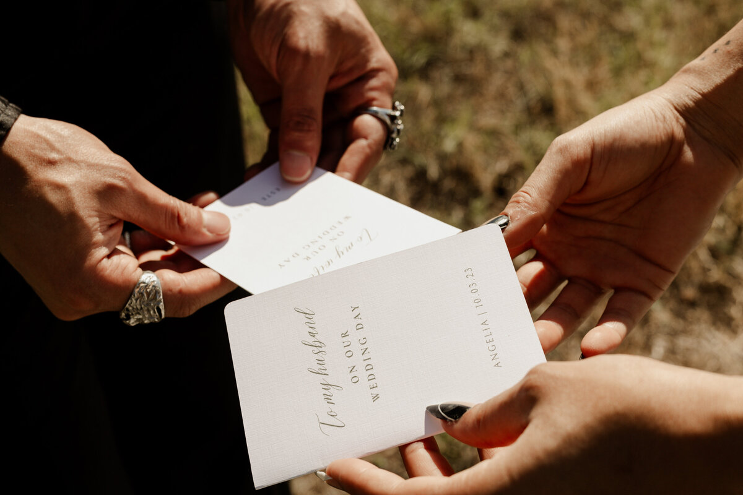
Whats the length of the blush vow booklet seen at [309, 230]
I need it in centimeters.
14.6 centimeters

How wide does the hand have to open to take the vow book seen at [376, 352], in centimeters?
10.4 centimeters

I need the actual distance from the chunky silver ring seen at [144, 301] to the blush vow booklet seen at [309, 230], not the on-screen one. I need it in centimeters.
9.0 centimeters

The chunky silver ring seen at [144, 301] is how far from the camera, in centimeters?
29.1 centimeters

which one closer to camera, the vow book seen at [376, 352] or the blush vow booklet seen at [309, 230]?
the vow book

